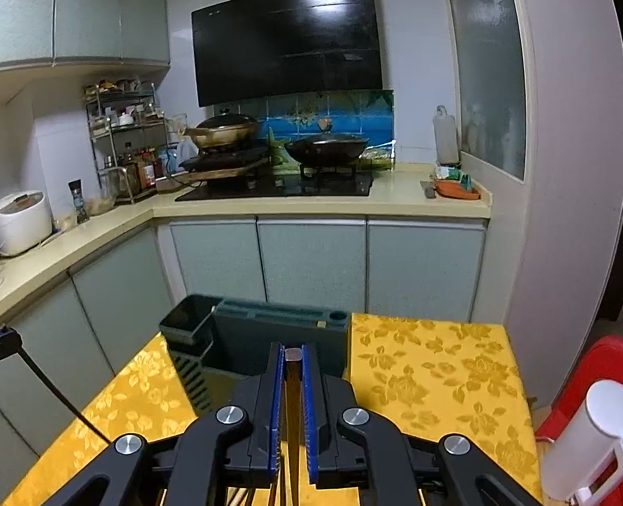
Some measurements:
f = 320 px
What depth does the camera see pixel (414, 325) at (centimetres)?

56.3 centimetres.

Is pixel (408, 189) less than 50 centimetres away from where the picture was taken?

No.

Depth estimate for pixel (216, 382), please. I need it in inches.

13.3 inches.

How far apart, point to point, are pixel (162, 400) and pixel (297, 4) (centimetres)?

147.0 centimetres.

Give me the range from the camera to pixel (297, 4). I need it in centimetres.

109.2 centimetres.

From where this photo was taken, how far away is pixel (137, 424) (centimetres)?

37.2 centimetres.

